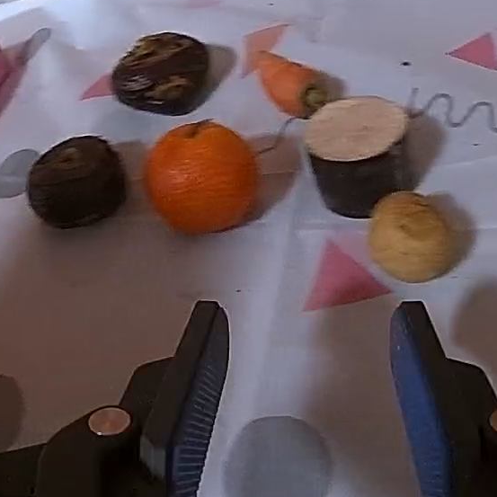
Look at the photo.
Q1. The small tan potato at (412, 240) width? (Unit: mm)
A1. In reality, the small tan potato at (412, 240) is 28 millimeters wide.

Q2. quick check: the small tan potato at (412, 240) or the carrot at (292, 86) closer to cam?
A2. Depth-wise, of the small tan potato at (412, 240) and the carrot at (292, 86), the nearer is the small tan potato.

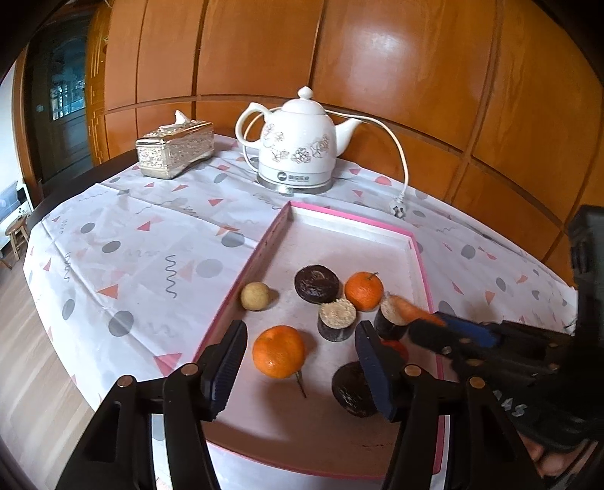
Q3. The dark round at (315, 283) width? (Unit: mm)
A3. In reality, the dark round at (315, 283) is 44 millimeters wide.

Q4. quick check: the pink-rimmed tray at (267, 422) or the dark round at (315, 283) closer to cam?
A4. Depth-wise, of the pink-rimmed tray at (267, 422) and the dark round at (315, 283), the nearer is the pink-rimmed tray.

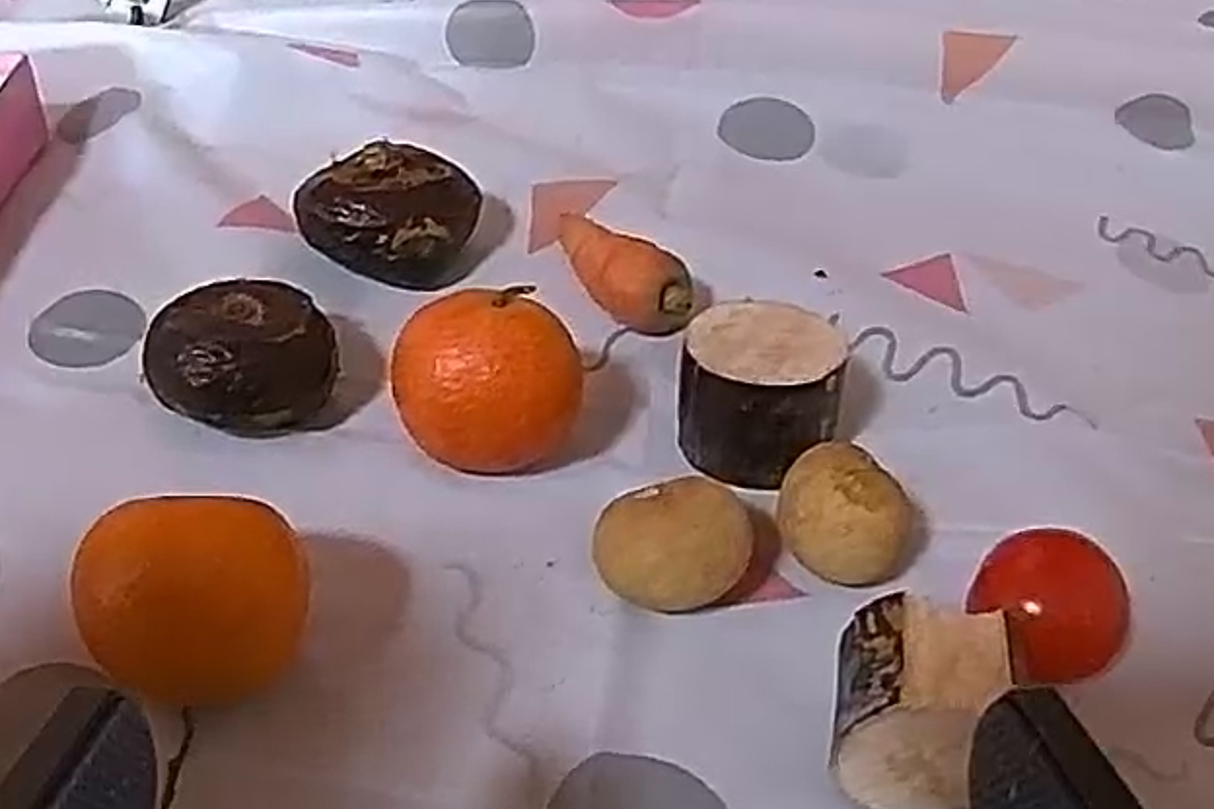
Q5. The dark round fruit at (246, 351) width? (Unit: mm)
A5. In reality, the dark round fruit at (246, 351) is 42 millimeters wide.

Q6. quick check: the dark round fruit at (246, 351) or the red tomato at (1055, 588) closer to cam?
A6. Depth-wise, of the dark round fruit at (246, 351) and the red tomato at (1055, 588), the nearer is the red tomato.

